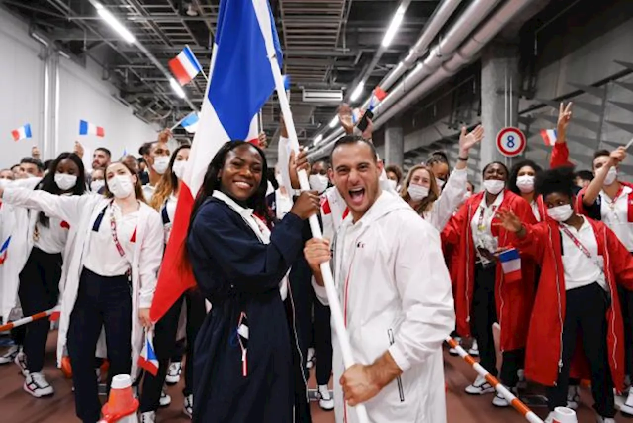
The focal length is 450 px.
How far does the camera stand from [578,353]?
126 inches

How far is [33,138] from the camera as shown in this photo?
8.05 metres

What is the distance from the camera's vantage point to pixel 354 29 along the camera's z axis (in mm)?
8195

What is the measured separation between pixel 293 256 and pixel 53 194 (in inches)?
98.8

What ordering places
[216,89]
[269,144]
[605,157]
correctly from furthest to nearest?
[269,144], [605,157], [216,89]

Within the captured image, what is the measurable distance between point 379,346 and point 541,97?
708 centimetres

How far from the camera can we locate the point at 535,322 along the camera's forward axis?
3.17 meters

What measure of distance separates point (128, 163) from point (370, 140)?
2.17 metres

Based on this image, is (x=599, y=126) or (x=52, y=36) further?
(x=52, y=36)

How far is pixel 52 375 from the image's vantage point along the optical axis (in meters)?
4.12

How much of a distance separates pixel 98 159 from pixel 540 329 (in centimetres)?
446

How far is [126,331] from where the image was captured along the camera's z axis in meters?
2.82

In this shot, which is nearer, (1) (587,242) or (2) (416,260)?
(2) (416,260)

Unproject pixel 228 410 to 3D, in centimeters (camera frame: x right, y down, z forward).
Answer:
(-32, 72, 163)

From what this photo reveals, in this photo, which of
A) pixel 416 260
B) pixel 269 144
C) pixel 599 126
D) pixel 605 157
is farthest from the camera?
pixel 269 144

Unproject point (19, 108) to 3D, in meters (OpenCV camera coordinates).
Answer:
(-5.10, -1.77, 7.70)

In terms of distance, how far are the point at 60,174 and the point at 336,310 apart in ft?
9.66

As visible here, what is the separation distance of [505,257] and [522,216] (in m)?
0.48

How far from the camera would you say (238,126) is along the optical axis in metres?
2.14

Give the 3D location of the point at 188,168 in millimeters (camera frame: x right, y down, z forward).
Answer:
(-568, -190, 1989)

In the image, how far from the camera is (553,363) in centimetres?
306

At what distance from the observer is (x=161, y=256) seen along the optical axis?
2.99 m

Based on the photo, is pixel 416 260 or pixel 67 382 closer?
pixel 416 260
